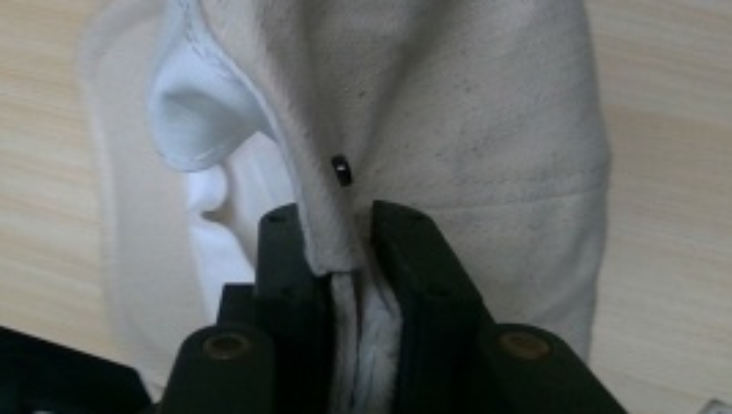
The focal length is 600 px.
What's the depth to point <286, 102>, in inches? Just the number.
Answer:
3.3
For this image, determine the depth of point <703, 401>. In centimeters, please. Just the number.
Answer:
28.8
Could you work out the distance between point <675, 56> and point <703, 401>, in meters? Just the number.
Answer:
0.154
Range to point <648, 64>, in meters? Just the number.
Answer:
0.264
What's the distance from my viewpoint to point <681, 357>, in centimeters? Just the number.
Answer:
28.6
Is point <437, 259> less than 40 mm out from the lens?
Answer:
No.
